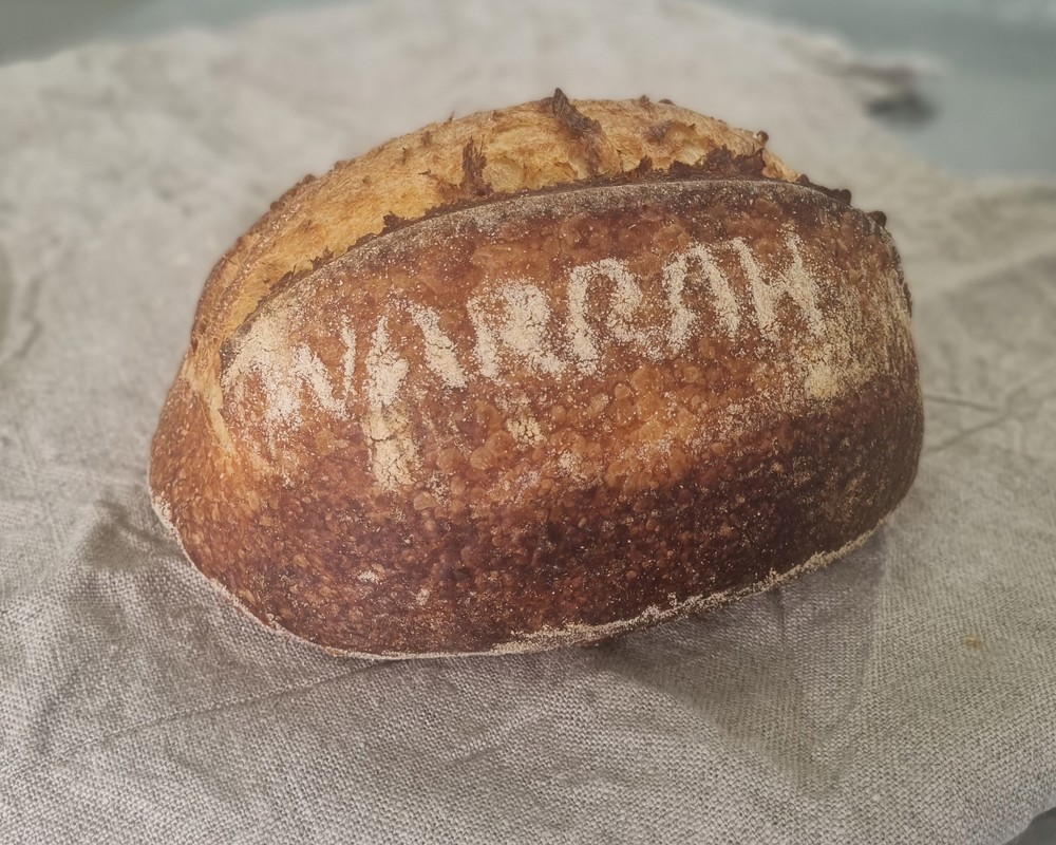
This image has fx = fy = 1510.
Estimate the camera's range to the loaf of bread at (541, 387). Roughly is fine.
Approx. 45 cm.
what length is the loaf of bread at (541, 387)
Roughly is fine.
Approx. 24 cm.
